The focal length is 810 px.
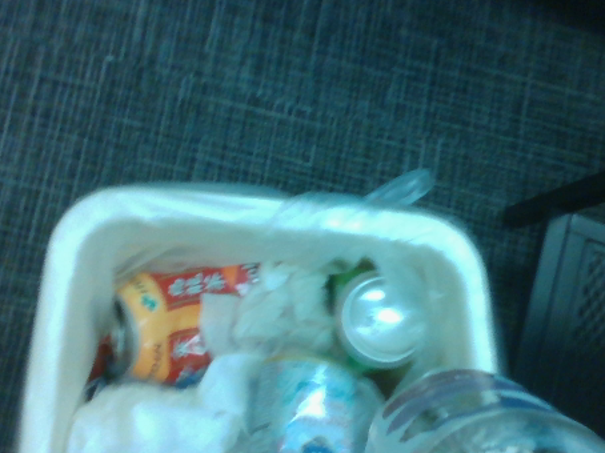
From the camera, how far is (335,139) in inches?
28.66

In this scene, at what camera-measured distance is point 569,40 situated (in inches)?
30.41

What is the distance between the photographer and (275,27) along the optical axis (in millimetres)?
726

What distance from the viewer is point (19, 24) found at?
69.2 centimetres

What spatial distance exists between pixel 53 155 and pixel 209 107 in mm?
135

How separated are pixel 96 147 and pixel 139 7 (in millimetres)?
127

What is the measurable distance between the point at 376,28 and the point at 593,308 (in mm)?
320

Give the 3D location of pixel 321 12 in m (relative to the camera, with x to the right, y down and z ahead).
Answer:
(0.018, -0.194, 0.735)

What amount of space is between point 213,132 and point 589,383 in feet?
1.301

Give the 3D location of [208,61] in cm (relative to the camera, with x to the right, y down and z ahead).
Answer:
(-8.2, -14.4, 71.4)

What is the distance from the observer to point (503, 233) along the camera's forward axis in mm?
749

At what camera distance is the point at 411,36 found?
0.748m

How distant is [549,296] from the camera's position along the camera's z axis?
0.704m

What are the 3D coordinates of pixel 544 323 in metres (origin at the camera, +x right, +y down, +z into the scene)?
(0.212, 0.085, 0.701)

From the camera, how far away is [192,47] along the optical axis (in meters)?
0.712

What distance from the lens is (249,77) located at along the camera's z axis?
0.719 meters

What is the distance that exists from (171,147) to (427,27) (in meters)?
0.262

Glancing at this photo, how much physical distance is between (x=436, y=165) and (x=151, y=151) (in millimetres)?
256
